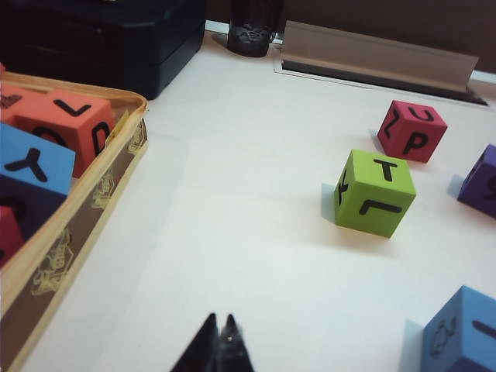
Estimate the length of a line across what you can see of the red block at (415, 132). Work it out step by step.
Physical span ≈ 6.9 cm
Edges: (382, 125), (441, 138)
Span in the image = sqrt((441 - 382)^2 + (138 - 125)^2) = 60 px
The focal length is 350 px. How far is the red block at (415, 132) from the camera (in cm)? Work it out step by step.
Distance = focal length * physical span / span in the image = 350 * 6.9 / 60 = 40.2 cm
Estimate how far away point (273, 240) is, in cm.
28.3
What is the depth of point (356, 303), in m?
0.250
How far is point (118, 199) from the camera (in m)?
0.289
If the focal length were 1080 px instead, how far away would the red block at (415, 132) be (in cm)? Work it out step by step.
Distance = focal length * physical span / span in the image = 1080 * 6.9 / 60 = 124.2 cm
